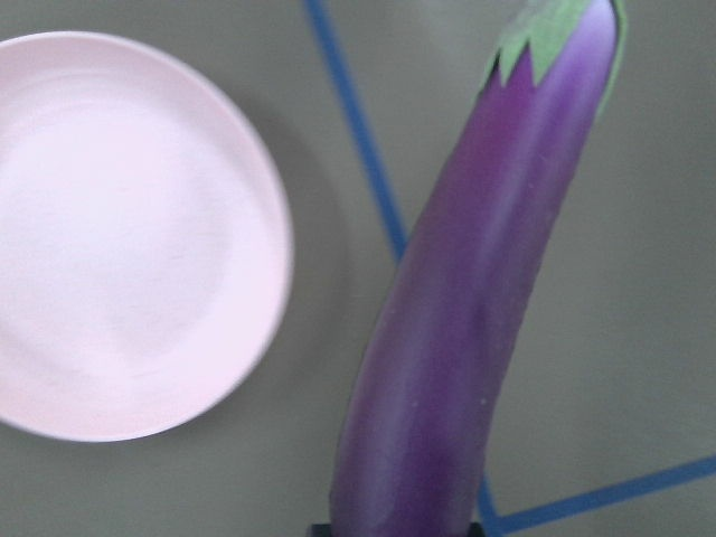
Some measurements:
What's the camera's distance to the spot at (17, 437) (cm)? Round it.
Roughly 28 cm
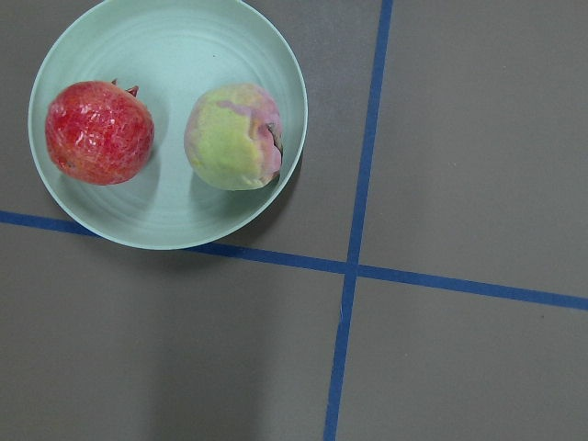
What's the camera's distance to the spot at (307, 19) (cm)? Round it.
Roughly 39 cm
